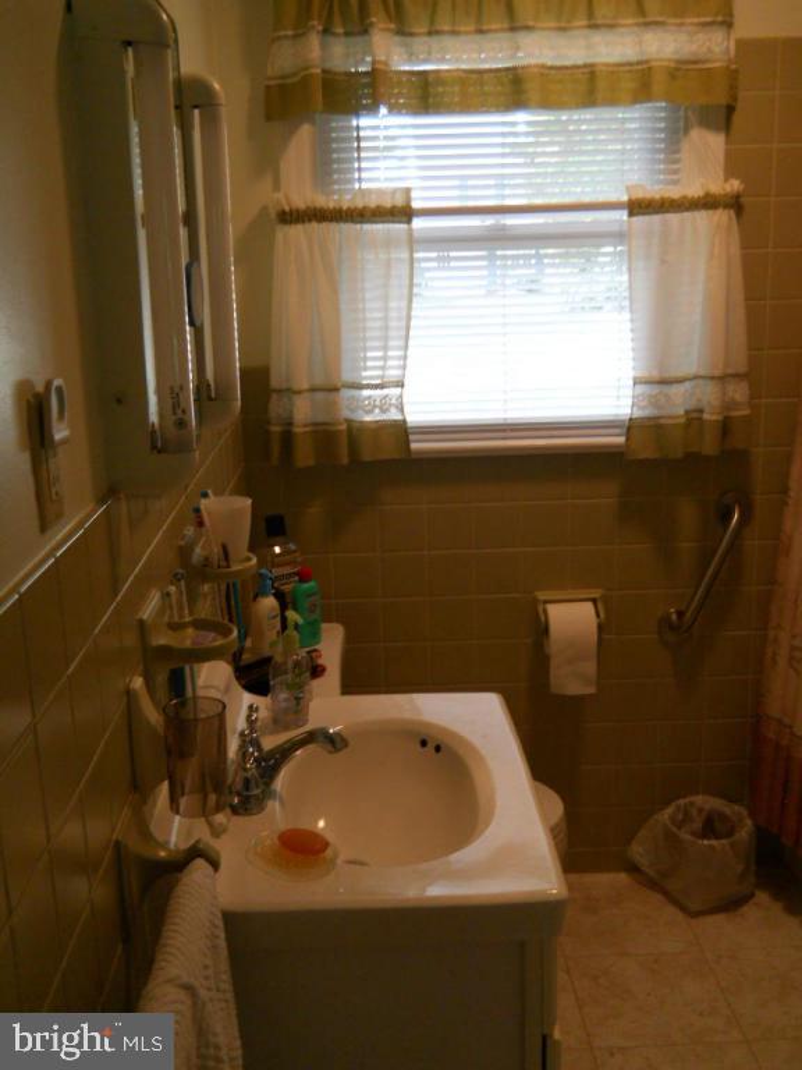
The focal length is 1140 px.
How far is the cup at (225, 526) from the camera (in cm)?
164.9
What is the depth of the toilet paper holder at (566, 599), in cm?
264.2
